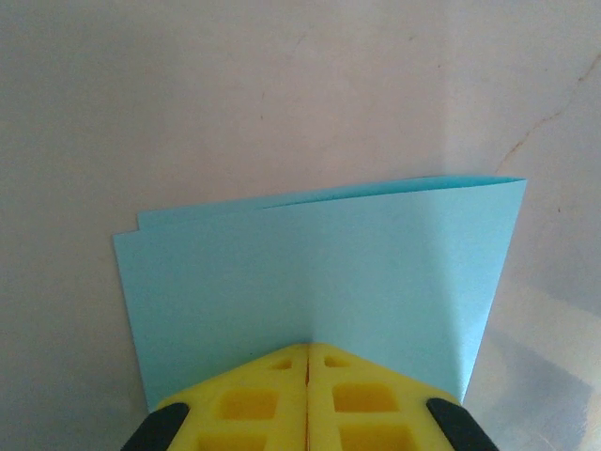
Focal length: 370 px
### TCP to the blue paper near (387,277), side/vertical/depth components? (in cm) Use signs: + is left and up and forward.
-2.1, +1.7, +1.3

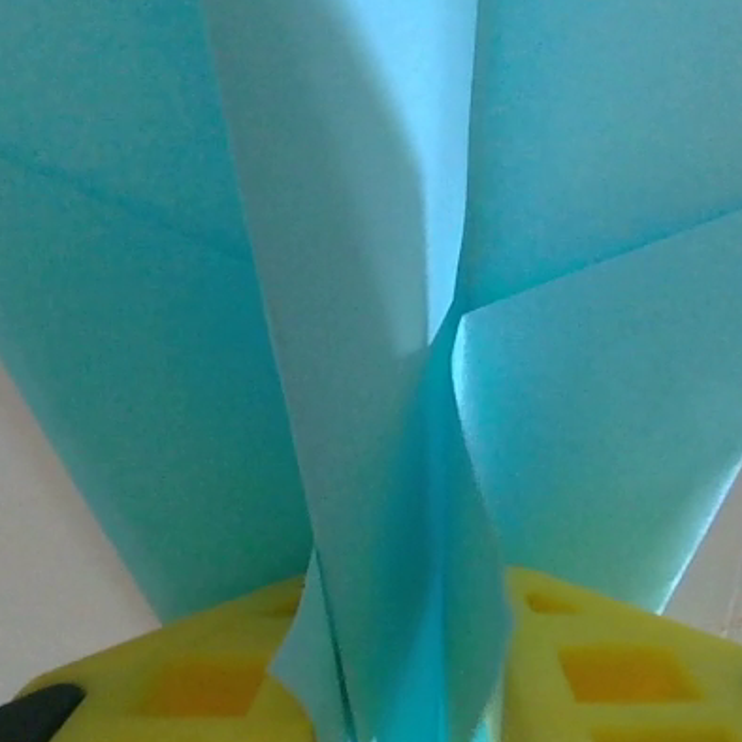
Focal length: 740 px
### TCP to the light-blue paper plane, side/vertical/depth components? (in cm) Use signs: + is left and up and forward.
+0.2, +4.4, +1.7

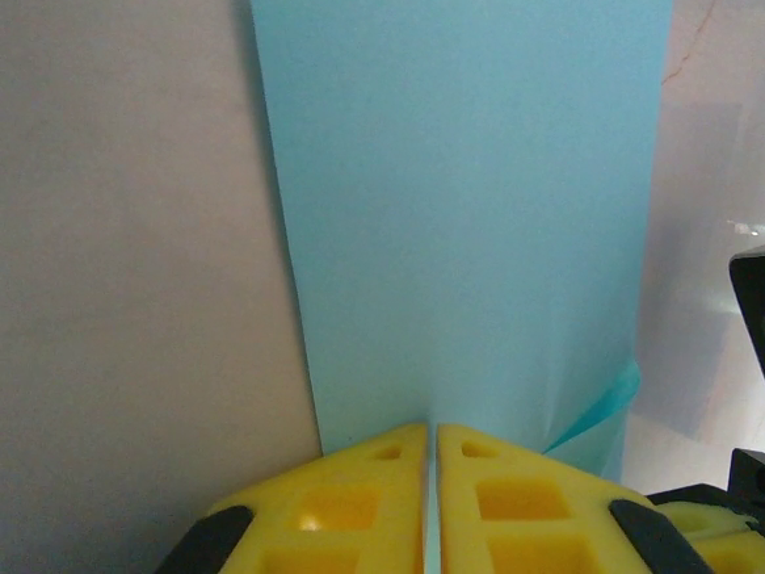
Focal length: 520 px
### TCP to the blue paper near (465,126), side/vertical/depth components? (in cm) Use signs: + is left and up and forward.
-0.5, +5.5, +1.3

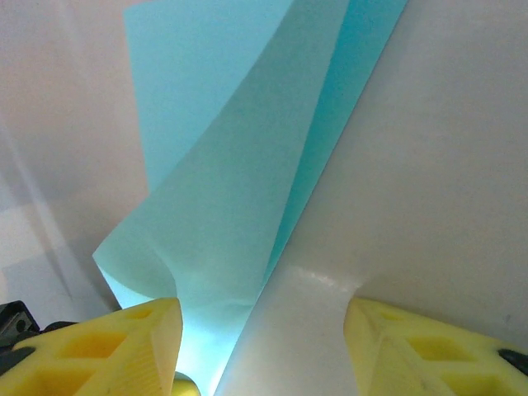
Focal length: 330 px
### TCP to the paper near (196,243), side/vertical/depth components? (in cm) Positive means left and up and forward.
+2.5, +0.6, +2.7

